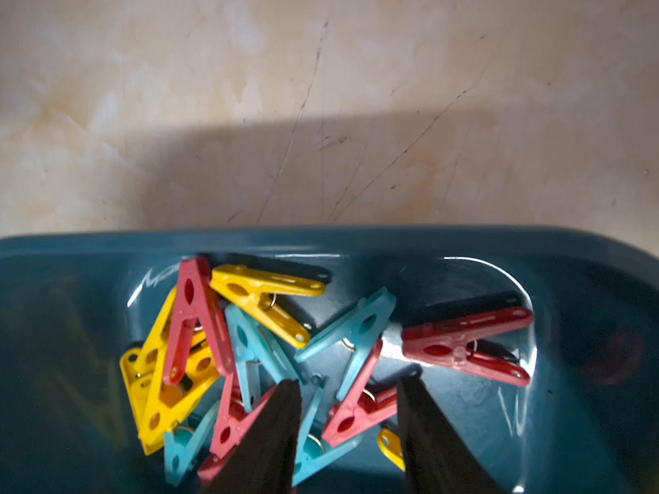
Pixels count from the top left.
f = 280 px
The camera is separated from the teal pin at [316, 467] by 145 mm.
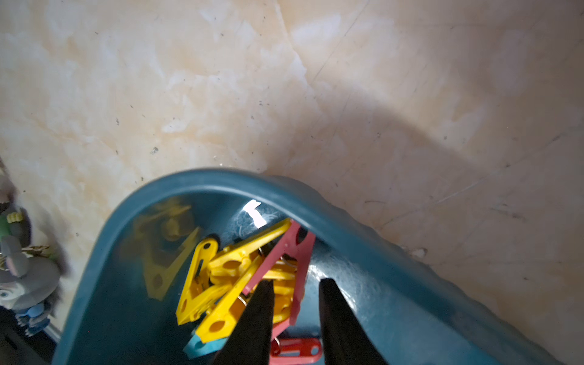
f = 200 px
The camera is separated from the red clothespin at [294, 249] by 100 mm.
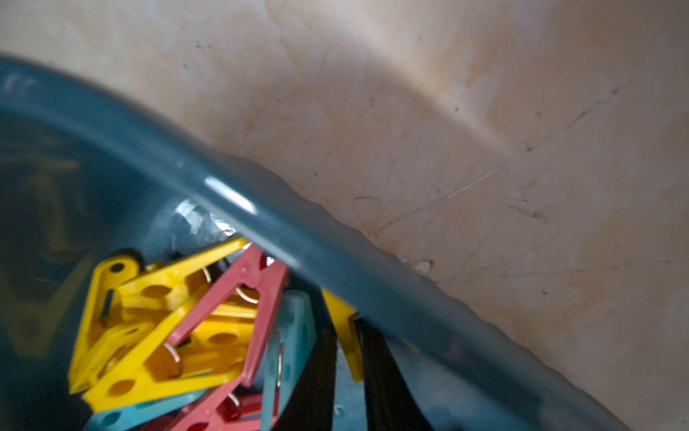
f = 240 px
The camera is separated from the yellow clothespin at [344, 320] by 90 mm.
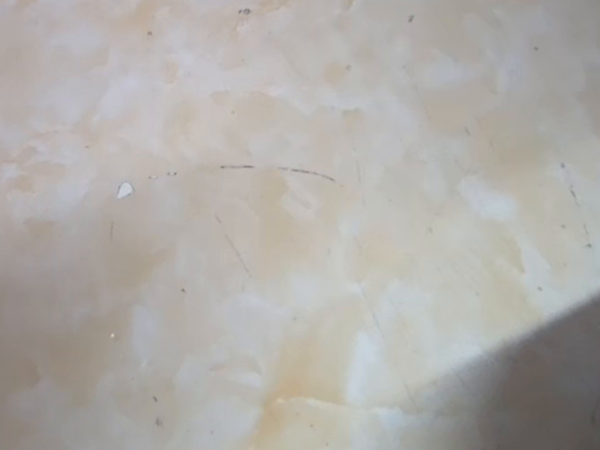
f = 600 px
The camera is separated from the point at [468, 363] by 248 mm.
